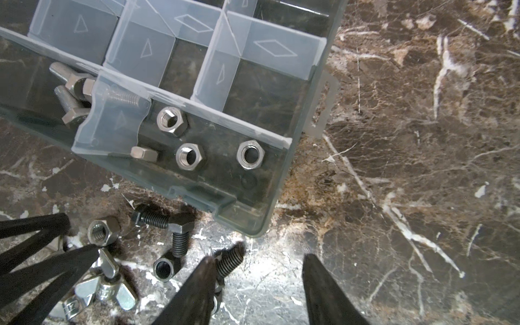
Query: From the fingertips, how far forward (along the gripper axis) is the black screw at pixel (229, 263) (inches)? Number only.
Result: 1.8
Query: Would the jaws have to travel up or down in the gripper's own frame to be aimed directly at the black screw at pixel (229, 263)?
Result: down
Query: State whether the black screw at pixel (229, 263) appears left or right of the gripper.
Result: left
